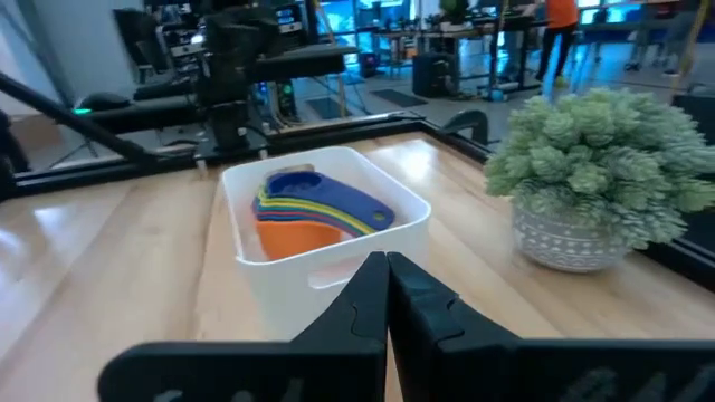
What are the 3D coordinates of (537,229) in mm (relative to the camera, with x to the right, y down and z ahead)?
(152, 22, 300)

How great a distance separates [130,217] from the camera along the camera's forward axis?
1.598 ft

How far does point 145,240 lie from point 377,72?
15.579 ft

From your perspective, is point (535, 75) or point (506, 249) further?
point (535, 75)

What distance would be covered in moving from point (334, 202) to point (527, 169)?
157mm

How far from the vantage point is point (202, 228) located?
0.444 metres

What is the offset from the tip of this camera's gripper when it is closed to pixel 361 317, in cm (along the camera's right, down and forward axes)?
(-1.0, 0.2, -4.4)

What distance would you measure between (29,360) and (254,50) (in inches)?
14.75

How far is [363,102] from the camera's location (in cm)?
395.1

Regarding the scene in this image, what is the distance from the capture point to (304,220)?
31.4cm

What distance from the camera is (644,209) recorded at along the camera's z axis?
0.250m

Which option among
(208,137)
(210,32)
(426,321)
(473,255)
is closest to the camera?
(426,321)

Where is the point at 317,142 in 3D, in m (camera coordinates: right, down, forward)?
(-0.073, -0.117, 0.699)

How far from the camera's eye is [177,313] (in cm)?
30.7

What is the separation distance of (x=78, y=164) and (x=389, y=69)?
14.931 feet

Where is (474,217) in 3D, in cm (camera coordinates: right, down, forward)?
(13.5, 1.6, 41.2)

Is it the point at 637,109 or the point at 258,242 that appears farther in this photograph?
the point at 258,242

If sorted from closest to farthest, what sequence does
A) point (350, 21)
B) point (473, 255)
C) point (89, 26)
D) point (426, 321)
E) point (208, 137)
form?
point (426, 321)
point (473, 255)
point (208, 137)
point (89, 26)
point (350, 21)

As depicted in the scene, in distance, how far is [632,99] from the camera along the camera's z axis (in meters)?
0.271

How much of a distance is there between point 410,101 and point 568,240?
3863mm

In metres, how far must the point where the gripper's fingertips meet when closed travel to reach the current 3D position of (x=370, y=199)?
0.202

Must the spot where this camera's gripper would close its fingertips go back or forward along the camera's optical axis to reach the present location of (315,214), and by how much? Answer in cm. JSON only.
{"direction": "forward", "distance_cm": 20.0}

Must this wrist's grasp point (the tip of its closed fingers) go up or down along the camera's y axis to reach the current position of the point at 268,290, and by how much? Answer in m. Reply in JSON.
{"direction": "down", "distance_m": 0.038}

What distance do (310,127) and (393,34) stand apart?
422.3 centimetres

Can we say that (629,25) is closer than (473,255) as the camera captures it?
No

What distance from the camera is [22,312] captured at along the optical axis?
325 mm

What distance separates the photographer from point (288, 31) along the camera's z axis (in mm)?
490
